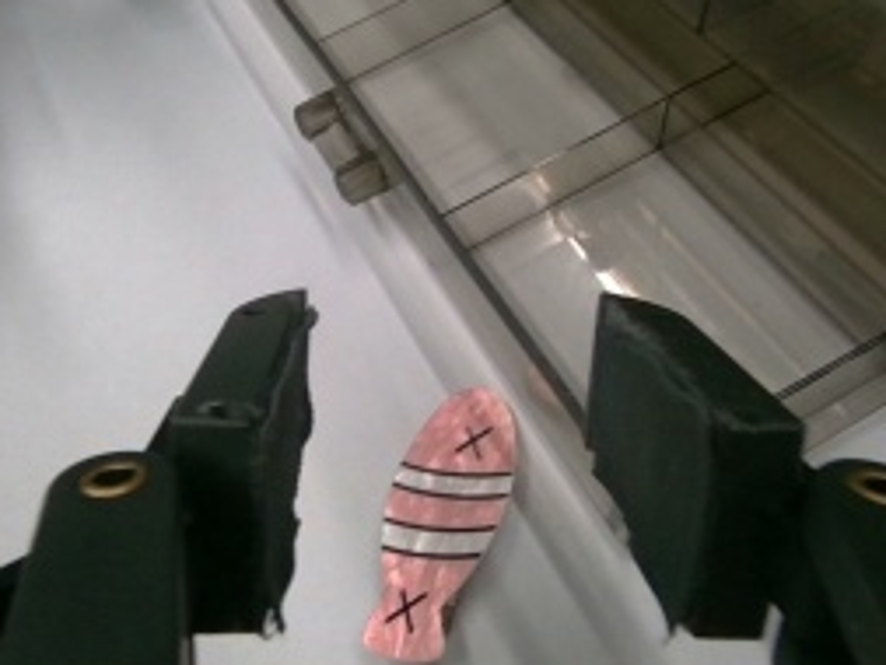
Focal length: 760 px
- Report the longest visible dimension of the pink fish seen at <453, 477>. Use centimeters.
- about 5.4 cm
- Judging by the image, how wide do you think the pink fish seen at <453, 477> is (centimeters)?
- about 2.0 cm
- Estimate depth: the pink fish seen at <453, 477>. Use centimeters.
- about 15.3 cm
